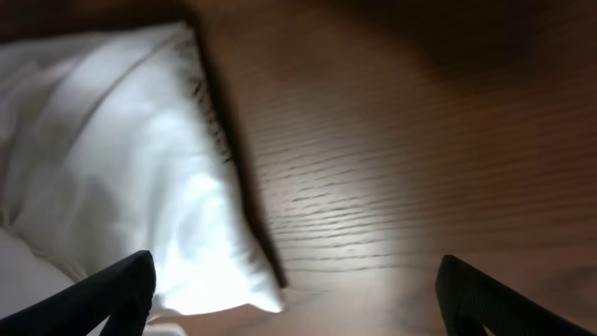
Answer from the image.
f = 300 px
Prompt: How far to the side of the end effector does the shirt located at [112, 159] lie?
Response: Left by 11.0 centimeters.

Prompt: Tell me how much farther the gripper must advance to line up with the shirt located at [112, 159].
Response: 9.3 centimeters.

